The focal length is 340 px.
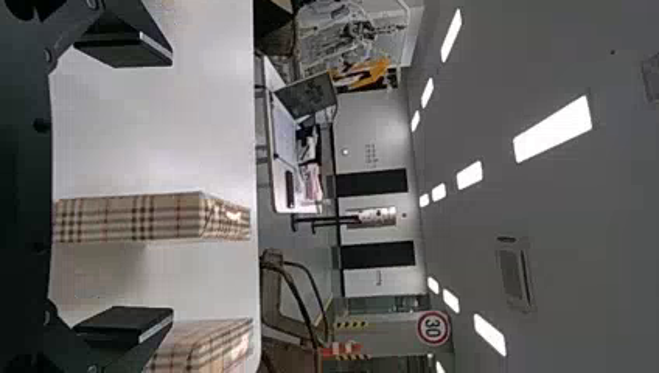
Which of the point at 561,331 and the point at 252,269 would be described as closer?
the point at 252,269

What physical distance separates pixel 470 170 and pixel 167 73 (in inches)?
207.64

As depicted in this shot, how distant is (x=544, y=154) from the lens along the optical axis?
3.109 m

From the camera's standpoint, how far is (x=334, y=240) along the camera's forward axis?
367.39 inches

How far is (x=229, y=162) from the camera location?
57.0cm

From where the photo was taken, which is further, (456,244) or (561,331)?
(456,244)

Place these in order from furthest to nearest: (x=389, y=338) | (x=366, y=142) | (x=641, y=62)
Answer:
(x=366, y=142) > (x=389, y=338) > (x=641, y=62)

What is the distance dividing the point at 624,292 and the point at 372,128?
7205 millimetres

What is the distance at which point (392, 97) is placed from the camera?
29.573ft

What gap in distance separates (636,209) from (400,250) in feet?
24.294

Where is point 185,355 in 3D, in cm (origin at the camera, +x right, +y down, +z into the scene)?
(-9.3, 10.6, 20.8)

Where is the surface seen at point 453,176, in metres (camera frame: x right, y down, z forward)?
(2.166, -0.157, 6.182)

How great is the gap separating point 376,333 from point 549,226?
5.303 m

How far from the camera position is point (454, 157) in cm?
603.0

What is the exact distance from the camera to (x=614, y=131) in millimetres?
2235

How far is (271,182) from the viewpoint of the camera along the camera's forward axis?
120.2 centimetres

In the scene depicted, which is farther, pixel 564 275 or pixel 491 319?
pixel 491 319

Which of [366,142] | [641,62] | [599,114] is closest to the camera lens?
[641,62]

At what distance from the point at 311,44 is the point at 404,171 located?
486.5 cm

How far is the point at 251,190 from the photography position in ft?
2.148

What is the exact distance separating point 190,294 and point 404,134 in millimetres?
8959

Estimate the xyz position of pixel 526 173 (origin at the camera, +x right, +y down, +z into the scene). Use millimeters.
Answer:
(1989, -121, 3492)

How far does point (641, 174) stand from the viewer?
2.053m
